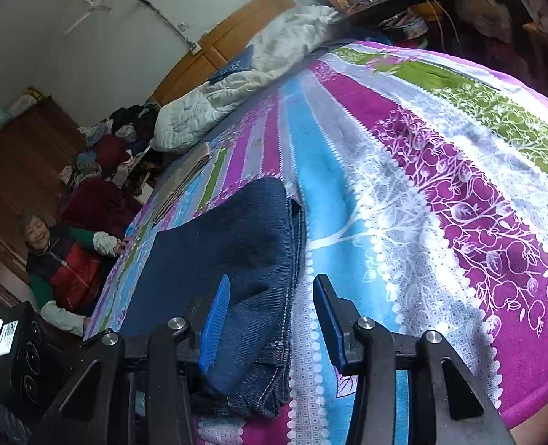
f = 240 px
Estimate the camera's range to the headboard near [230, 38].

Roughly 1334mm

Compute the depth of the bed near [443, 179] in camera coordinates.

Roughly 171mm

How far do you reckon the bed near [443, 179] is from the headboard near [230, 38]?

Roughly 1838mm

What's the camera's distance to the point at [455, 262]?

Roughly 130mm

Of the rumpled white quilt near [234, 91] and the point at [264, 130], which is a longer way from the camera?

The rumpled white quilt near [234, 91]

Is the point at [98, 184] out past 720mm from the camera? (Y/N)

Y

Next: the point at [419, 261] or the point at [228, 90], which is closer to the camera?

The point at [419, 261]

How far off is the point at [157, 50] from whoever took this picture?

Roughly 1392mm

